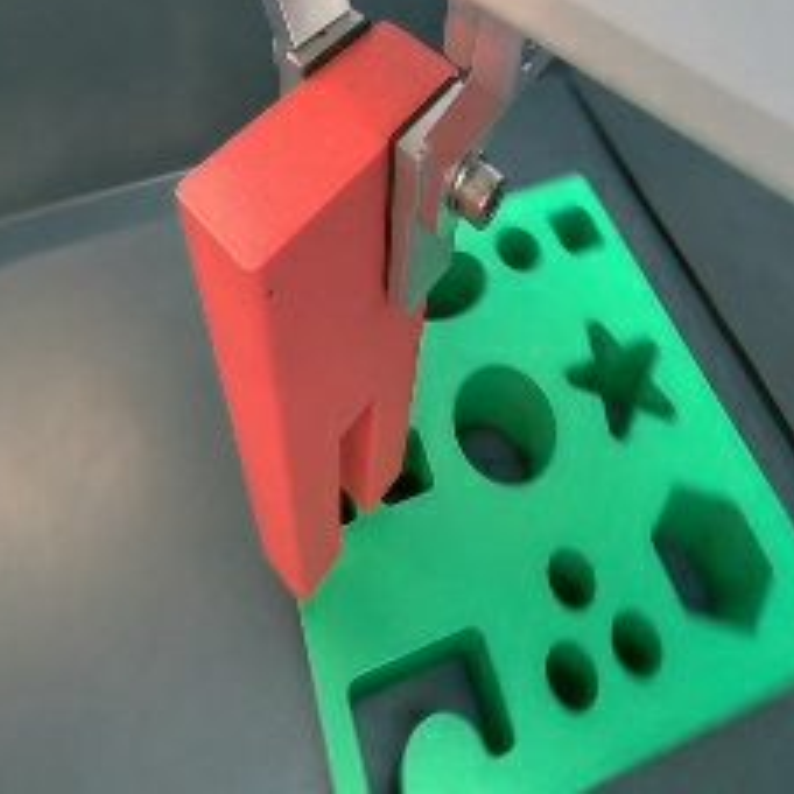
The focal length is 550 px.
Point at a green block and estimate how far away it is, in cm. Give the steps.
Location: (610, 571)
Endpoints: (302, 617), (718, 409)
Size in pixels = sqrt((718 - 302)**2 + (617 - 409)**2) = 465 px
Physical size ~ 22.5 cm
Depth = focal length * physical size / size in pixels = 550 * 22.5 / 465 = 26.6 cm
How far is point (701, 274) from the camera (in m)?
0.370
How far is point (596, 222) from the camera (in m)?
0.336
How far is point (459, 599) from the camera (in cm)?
24.2
